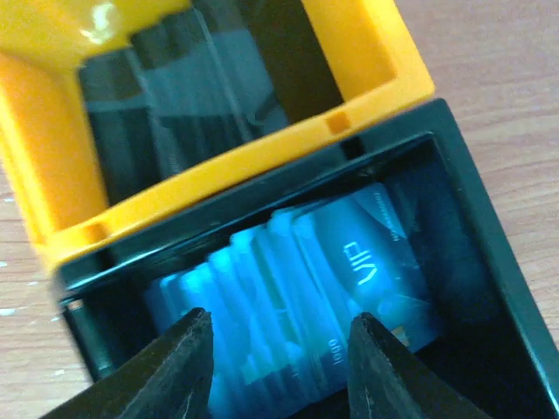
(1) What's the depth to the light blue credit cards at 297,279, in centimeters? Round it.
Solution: 16 cm
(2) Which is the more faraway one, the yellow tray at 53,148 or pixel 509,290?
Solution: the yellow tray at 53,148
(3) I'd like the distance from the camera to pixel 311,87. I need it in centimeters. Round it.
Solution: 18 cm
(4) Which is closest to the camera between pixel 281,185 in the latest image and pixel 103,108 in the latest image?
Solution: pixel 281,185 in the latest image
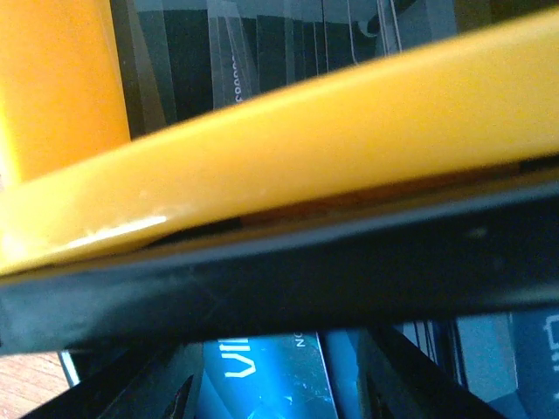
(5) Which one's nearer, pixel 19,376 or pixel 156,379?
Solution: pixel 156,379
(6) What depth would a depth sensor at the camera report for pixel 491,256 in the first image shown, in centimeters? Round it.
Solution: 12 cm
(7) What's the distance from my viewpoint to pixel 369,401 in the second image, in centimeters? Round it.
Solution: 8 cm
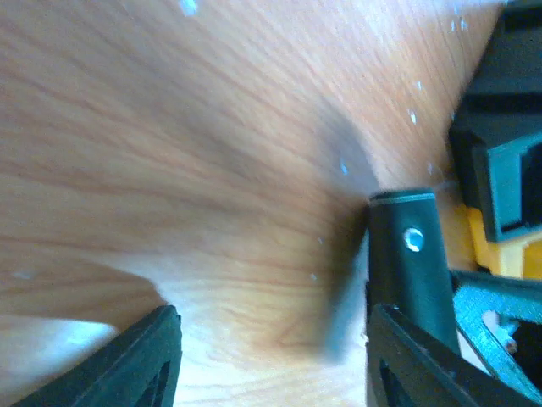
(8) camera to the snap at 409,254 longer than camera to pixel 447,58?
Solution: no
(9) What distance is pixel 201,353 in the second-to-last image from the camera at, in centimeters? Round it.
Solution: 9 cm
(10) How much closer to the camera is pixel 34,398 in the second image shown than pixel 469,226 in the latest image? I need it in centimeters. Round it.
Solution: 16 cm
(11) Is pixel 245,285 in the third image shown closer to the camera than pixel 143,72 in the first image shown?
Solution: yes
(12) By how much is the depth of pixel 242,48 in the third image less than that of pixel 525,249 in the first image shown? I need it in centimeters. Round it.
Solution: 9 cm
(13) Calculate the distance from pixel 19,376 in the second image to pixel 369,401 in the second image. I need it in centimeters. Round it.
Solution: 18 cm
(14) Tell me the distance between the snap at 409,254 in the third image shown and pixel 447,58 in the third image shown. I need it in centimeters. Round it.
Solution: 15 cm
